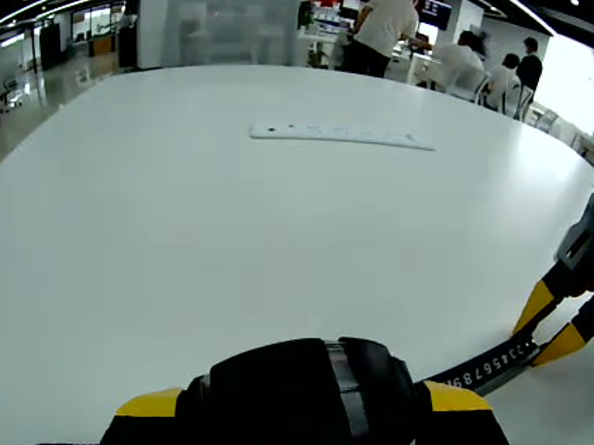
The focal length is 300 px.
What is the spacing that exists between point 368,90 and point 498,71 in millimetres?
3107

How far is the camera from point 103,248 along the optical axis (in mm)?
205

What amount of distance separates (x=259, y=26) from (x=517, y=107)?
3.205 m

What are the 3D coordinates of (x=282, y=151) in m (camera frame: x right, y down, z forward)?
(-0.019, -0.087, 0.359)

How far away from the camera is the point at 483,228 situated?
0.289 m

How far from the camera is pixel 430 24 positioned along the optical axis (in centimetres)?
291.6

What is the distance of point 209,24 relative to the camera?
0.825 metres

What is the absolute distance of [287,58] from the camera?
36.82 inches

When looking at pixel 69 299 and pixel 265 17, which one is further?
pixel 265 17

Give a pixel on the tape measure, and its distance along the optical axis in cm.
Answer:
(303, 423), 6.3 cm

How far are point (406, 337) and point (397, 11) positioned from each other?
2686mm

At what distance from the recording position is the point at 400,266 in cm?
22.8

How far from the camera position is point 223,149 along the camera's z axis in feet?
1.140

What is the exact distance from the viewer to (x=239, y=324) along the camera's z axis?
0.173 meters

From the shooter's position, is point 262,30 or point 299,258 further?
point 262,30

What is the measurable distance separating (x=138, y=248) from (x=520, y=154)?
31.33 inches

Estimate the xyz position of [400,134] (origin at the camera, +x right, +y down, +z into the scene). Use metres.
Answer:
(0.175, -0.154, 0.477)

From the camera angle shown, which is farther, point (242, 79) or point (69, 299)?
point (242, 79)
